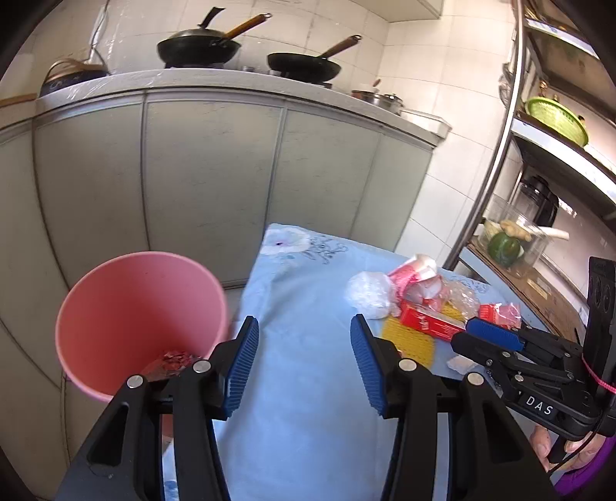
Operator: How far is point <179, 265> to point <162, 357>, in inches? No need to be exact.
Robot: 8 in
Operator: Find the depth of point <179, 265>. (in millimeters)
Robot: 295 mm
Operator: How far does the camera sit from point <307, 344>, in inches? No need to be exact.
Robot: 10 in
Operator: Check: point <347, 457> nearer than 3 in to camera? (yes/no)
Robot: no
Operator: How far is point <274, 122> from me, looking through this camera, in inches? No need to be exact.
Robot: 24 in
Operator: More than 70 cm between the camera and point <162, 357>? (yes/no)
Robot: no
